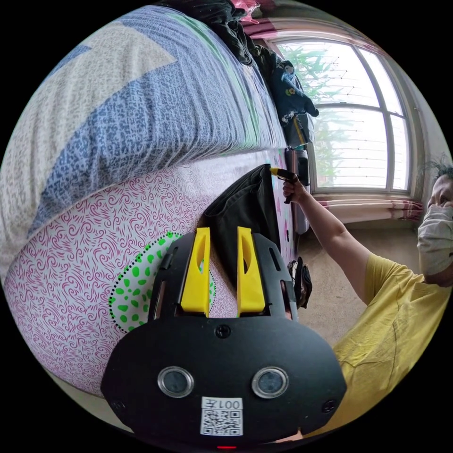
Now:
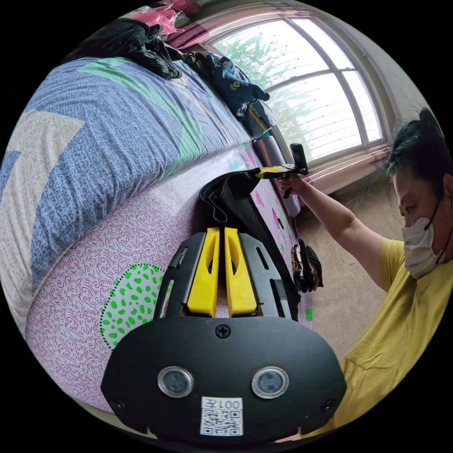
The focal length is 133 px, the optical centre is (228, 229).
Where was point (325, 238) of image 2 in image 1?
[322, 264]
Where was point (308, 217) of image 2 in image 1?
[312, 239]
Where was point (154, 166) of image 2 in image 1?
[228, 139]
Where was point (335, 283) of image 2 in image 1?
[317, 309]
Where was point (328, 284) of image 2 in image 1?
[310, 308]
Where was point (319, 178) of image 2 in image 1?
[336, 205]
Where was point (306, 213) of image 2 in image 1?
[312, 234]
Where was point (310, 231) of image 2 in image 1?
[309, 253]
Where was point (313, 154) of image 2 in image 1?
[336, 181]
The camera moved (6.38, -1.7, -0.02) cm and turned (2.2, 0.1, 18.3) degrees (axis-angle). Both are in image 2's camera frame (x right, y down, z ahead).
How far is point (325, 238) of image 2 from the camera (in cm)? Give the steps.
Match in image 1: (322, 264)
Lens distortion: too large to triangulate
Estimated depth: about 148.4 cm
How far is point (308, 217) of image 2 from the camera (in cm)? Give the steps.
Match in image 1: (312, 239)
Lens distortion: too large to triangulate
Estimated depth: about 188.5 cm
